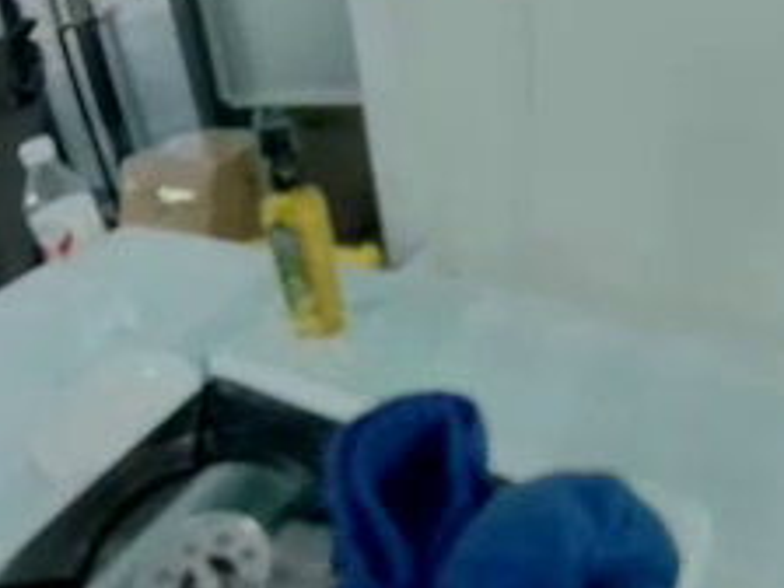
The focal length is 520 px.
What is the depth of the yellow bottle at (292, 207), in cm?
47.9
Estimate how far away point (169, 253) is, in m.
0.710
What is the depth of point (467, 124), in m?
1.049
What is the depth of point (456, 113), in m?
1.048
